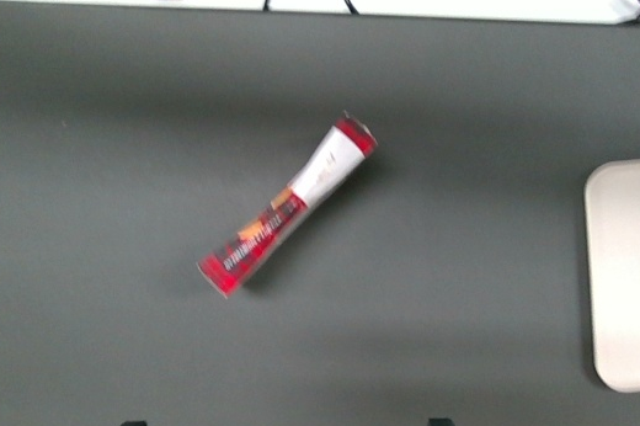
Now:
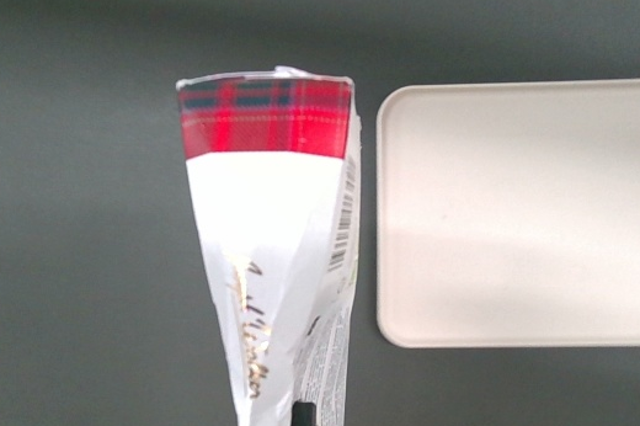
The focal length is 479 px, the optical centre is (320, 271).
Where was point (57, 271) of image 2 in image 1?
[297, 343]
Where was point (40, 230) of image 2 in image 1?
[281, 307]
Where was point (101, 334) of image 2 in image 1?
[338, 399]
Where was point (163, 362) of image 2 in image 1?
[396, 421]
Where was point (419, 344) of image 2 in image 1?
[631, 386]
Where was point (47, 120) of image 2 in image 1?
hidden
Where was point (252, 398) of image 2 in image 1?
moved
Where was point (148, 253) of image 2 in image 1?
[383, 321]
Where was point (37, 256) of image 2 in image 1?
[278, 331]
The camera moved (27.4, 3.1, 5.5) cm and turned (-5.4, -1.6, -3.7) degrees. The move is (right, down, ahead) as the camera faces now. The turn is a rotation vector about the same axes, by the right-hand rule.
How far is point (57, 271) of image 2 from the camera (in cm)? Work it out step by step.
Same point in image 1: (297, 343)
Lens distortion: small
With the camera's turn undone = (297, 343) rotated by (5.4, 1.6, 3.7) degrees = (307, 296)
Shift in x = 307 - 57 = 250 px
Pixels from centre = 307 - 320 = -13 px
Depth = (focal length × move right - pixels from centre × move ahead) / shift = (479 × 27.4 - (-13) × 5.5) / 250 = (13124.6 - (-71.5)) / 250 = 13196.1 / 250 = 52.8 cm
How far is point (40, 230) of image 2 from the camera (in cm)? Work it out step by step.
Same point in image 1: (281, 307)
Lens distortion: small
With the camera's turn undone = (281, 307) rotated by (5.4, 1.6, 3.7) degrees = (294, 260)
Shift in x = 294 - 40 = 254 px
Pixels from centre = 294 - 320 = -26 px
Depth = (focal length × move right - pixels from centre × move ahead) / shift = (479 × 27.4 - (-26) × 5.5) / 254 = (13124.6 - (-143)) / 254 = 13267.6 / 254 = 52.2 cm
